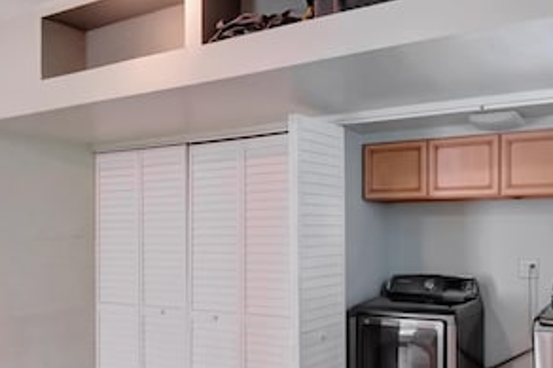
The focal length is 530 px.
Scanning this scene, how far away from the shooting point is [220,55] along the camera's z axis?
2341 millimetres

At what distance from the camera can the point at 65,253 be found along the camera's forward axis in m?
4.07

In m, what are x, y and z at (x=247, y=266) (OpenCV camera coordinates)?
(-0.17, 0.53, 3.42)

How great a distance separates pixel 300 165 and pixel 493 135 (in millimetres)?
1182

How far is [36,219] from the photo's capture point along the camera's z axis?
155 inches

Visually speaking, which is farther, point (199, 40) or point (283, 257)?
point (283, 257)

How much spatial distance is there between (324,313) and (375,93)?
1199 mm

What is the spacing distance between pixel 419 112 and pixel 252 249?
136 cm

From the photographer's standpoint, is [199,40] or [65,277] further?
[65,277]

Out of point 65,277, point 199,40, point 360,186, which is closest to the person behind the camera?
point 199,40

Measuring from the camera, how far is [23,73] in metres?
3.15

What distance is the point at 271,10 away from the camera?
2.65 metres

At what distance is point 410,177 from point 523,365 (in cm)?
138

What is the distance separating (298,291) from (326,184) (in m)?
0.63

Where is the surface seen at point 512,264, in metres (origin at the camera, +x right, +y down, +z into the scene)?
(1.51, 0.51, 3.16)

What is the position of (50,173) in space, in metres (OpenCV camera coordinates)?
(-1.55, -0.06, 4.03)

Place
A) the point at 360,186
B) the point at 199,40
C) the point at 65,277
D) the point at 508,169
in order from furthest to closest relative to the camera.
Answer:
the point at 65,277 > the point at 360,186 > the point at 508,169 > the point at 199,40

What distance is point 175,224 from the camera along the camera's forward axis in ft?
12.4

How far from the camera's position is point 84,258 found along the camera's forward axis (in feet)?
13.7

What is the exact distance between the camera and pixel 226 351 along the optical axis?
348cm

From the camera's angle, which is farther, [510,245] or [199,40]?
[510,245]

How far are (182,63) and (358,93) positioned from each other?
80cm

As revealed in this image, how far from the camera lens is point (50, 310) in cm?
396
